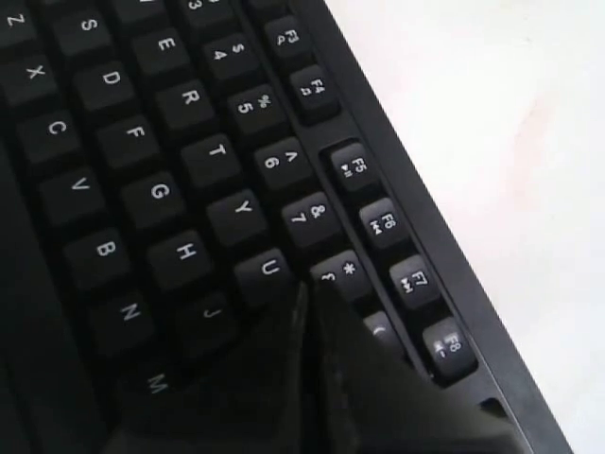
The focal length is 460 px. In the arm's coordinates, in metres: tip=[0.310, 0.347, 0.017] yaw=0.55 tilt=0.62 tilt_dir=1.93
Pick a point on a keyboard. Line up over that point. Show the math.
Keyboard: pixel (204, 158)
Going straight down, the gripper lands at: (303, 338)
Offset right in the image ≈ -0.029 m
Offset up in the image ≈ 0.051 m
Image right, in the arm's axes = (cos(yaw), sin(yaw)) = (cos(0.55), sin(0.55)) = (0.853, 0.523)
Image up, in the arm's axes = (-sin(yaw), cos(yaw)) = (-0.523, 0.853)
Move = offset right × image right + offset up × image up = -0.029 × (0.853, 0.523) + 0.051 × (-0.523, 0.853) = (-0.051, 0.028) m
New position = tip + move = (0.310, 0.347) + (-0.051, 0.028) = (0.259, 0.375) m
Length of the move = √((-0.051)² + 0.028²) = 0.058 m
Already lined up (within 0.02 m)? 0.058 ≥ 0.02, so no
